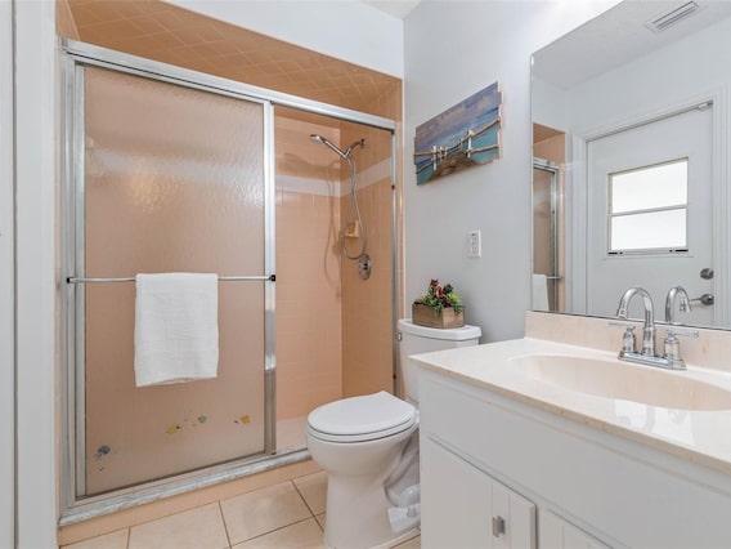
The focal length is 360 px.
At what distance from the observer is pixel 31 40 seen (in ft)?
4.06

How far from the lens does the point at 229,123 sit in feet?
5.62

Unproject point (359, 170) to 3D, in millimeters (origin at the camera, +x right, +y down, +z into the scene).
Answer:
(-35, -716, 2491)

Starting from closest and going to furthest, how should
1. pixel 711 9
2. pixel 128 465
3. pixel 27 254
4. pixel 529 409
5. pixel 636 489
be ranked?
pixel 636 489 → pixel 529 409 → pixel 711 9 → pixel 27 254 → pixel 128 465

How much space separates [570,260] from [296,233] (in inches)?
72.5

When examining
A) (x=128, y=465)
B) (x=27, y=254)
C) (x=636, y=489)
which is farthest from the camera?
(x=128, y=465)

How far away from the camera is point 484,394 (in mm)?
817

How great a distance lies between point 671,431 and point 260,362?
1591 millimetres

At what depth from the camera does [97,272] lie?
149cm

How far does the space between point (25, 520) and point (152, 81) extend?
1.67m

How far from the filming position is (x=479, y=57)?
1.53 m

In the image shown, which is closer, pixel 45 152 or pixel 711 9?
pixel 711 9

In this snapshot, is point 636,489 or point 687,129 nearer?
point 636,489

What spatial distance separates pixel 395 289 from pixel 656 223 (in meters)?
1.31

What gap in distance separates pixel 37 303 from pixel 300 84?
5.43 ft

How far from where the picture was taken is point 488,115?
4.79 ft

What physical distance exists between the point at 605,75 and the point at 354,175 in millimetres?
1675

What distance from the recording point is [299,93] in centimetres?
224

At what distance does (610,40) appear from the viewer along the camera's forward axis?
3.54 ft

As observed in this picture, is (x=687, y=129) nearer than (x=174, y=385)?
Yes

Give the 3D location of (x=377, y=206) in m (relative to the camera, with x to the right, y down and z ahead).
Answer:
(0.08, -0.43, 2.29)

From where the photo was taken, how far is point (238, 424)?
68.3 inches

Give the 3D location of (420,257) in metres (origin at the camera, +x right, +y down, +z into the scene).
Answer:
(0.30, -0.09, 1.93)
